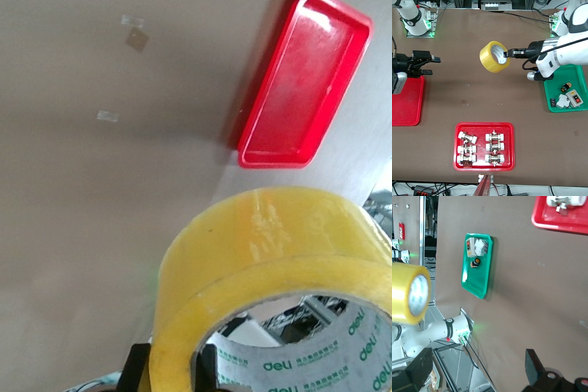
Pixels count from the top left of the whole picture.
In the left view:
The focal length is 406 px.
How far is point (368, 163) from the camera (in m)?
1.263
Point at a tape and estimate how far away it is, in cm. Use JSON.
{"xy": [279, 262], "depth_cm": 12.8}
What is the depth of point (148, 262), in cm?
83.3
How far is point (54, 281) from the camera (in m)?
0.696
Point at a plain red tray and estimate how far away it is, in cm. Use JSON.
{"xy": [306, 80], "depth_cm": 83.5}
